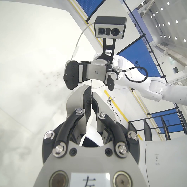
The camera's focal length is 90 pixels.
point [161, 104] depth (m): 3.5
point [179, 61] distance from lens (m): 3.9
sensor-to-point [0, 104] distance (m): 0.2
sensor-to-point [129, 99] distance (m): 3.1
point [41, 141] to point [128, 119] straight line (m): 2.7
